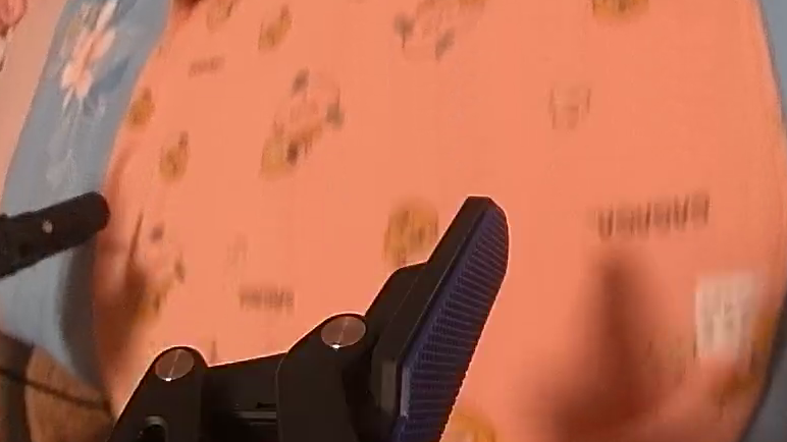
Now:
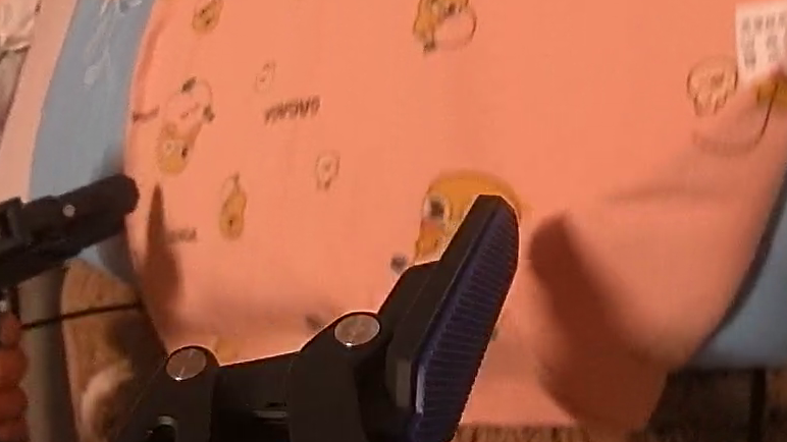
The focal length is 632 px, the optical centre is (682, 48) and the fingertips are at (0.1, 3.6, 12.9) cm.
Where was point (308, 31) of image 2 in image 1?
[277, 219]
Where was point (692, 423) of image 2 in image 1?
out of view
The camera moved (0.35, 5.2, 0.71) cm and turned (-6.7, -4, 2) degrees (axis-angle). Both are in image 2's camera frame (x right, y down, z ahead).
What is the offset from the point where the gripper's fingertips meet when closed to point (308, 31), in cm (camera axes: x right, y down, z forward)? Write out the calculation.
In image 1: (277, 219)
Lens distortion: too large to triangulate
Estimated depth ~ 20.8 cm
Right of the camera ~ -14.1 cm
Down from the camera ~ -0.6 cm
From the fingertips = (right, down, depth) - fingertips = (-14.1, -0.6, 20.8) - (0.1, 3.6, 12.9) = (-14.2, -4.2, 7.9) cm
Between the fingers? no
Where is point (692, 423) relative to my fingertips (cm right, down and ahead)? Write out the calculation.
In image 1: out of view, so can't triangulate
Estimated depth ~ 15.6 cm
Right of the camera ~ 0.3 cm
Down from the camera ~ 10.6 cm
From the fingertips = (right, down, depth) - fingertips = (0.3, 10.6, 15.6) - (0.1, 3.6, 12.9) = (0.2, 7.0, 2.7) cm
Between the fingers? no
